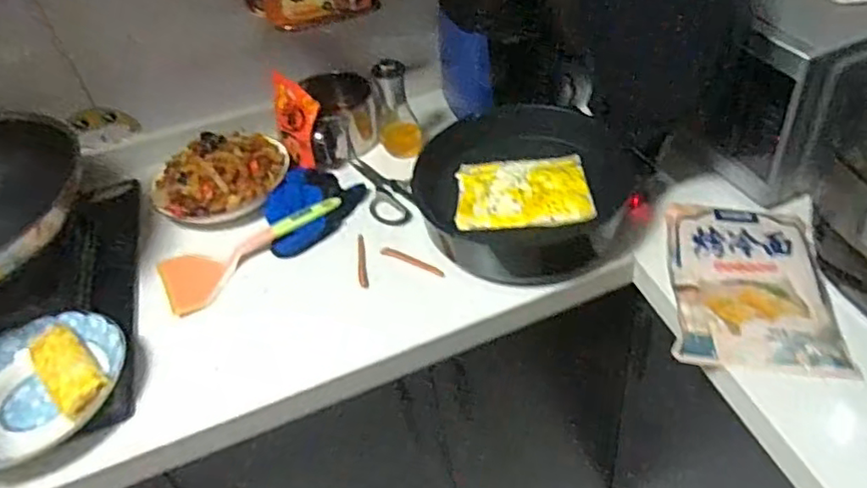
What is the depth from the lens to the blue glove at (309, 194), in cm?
91.0
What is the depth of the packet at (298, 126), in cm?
96.7
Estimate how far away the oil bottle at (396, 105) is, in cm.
99.8
